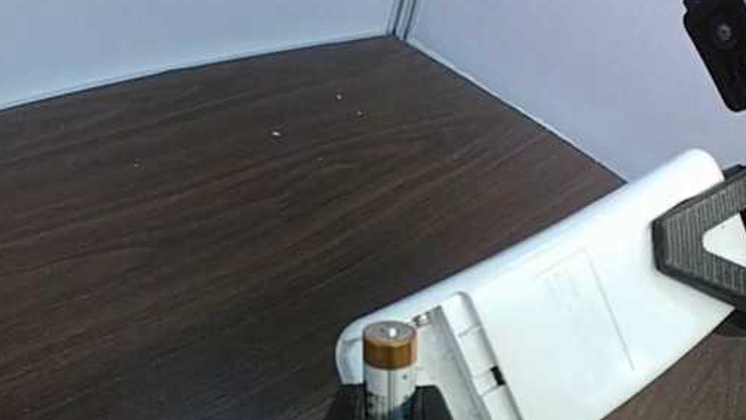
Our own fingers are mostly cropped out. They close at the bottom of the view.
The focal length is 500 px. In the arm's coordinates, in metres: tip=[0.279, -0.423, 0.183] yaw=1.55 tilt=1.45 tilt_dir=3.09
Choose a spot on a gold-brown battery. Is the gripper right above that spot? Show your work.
Gold-brown battery: at (390, 368)
Going straight down, the gripper lands at: (389, 406)
Error right in the image ≈ -0.004 m
Error up in the image ≈ -0.001 m
Image right, in the arm's axes = (cos(yaw), sin(yaw)) = (cos(1.55), sin(1.55)) = (0.021, 1.000)
Image up, in the arm's axes = (-sin(yaw), cos(yaw)) = (-1.000, 0.021)
Move = error right × image right + error up × image up = -0.004 × (0.021, 1.000) + (-0.001) × (-1.000, 0.021) = (0.001, -0.004) m
New position = tip + move = (0.279, -0.423) + (0.001, -0.004) = (0.280, -0.427) m
Length of the move = √(0.001² + (-0.004)²) = 0.004 m
Lined up (within 0.02 m)? 0.004 < 0.02, so yes
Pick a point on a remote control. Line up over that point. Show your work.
Remote control: at (607, 296)
Going straight down, the gripper lands at: (389, 406)
Error right in the image ≈ 0.055 m
Error up in the image ≈ 0.029 m
Image right, in the arm's axes = (cos(yaw), sin(yaw)) = (cos(1.55), sin(1.55)) = (0.021, 1.000)
Image up, in the arm's axes = (-sin(yaw), cos(yaw)) = (-1.000, 0.021)
Move = error right × image right + error up × image up = 0.055 × (0.021, 1.000) + 0.029 × (-1.000, 0.021) = (-0.028, 0.056) m
New position = tip + move = (0.279, -0.423) + (-0.028, 0.056) = (0.251, -0.367) m
Length of the move = √((-0.028)² + 0.056²) = 0.063 m
Lined up before moving (within 0.02 m)? 0.063 ≥ 0.02, so no
